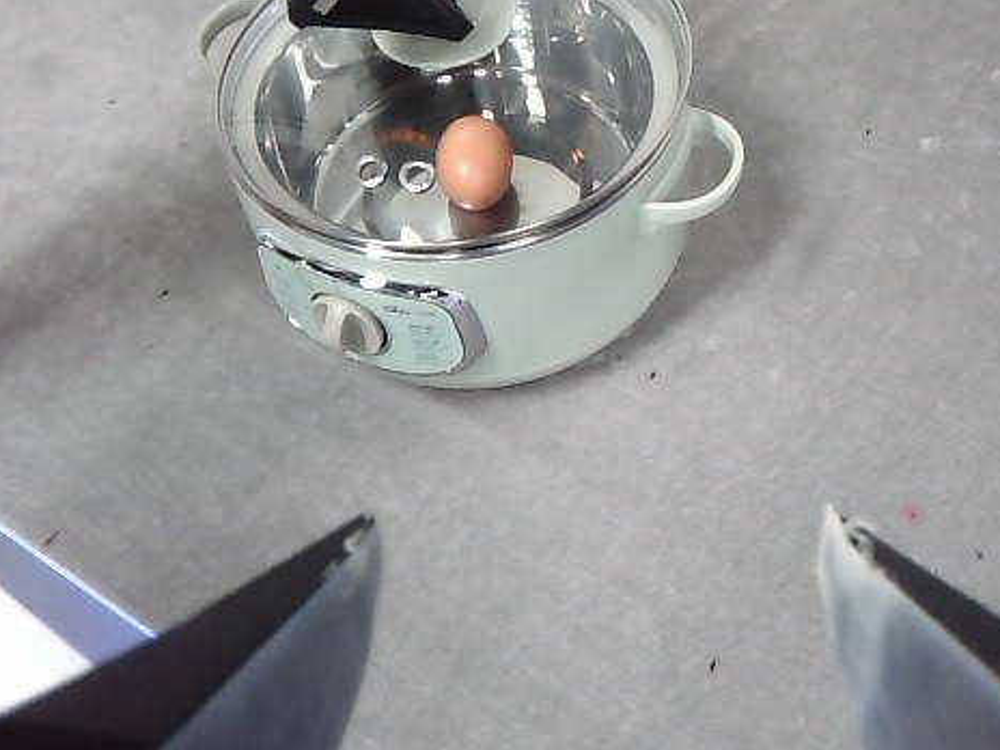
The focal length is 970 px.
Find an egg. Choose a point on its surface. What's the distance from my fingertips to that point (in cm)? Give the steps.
Where the fingertips would meet: at (617, 540), depth: about 13.4 cm
Egg: at (477, 162), depth: about 51.6 cm
Ahead = object depth - fingertip depth = 51.6 - 13.4 = 38.2 cm
Right of the fingertips: about -7.5 cm
Down from the fingertips: about -12.7 cm
Total distance = sqrt(ahead^2 + right^2 + down^2) = sqrt(38.2^2 + (-7.5)^2 + (-12.7)^2) = 40.9 cm
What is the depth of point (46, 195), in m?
0.624
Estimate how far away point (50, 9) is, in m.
0.717
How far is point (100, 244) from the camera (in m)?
0.603
